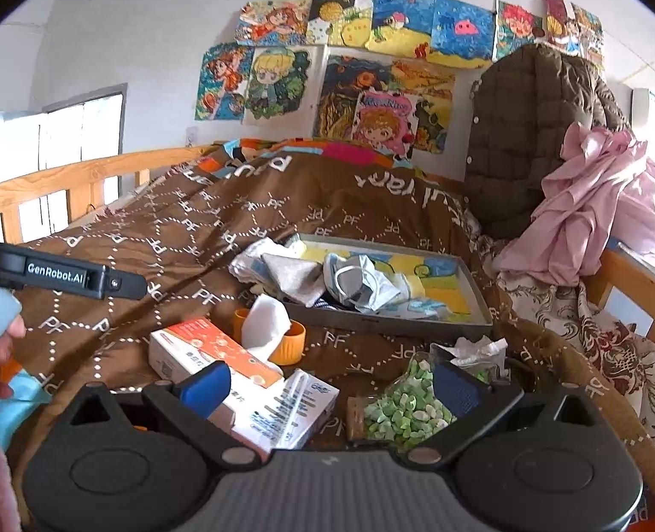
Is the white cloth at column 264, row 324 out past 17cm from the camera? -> yes
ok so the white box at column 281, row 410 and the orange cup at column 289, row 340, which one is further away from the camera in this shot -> orange cup
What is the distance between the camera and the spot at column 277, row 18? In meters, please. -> 1.038
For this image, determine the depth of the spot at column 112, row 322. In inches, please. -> 13.0
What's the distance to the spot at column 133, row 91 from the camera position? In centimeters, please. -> 122.9
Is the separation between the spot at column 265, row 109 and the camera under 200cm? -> yes
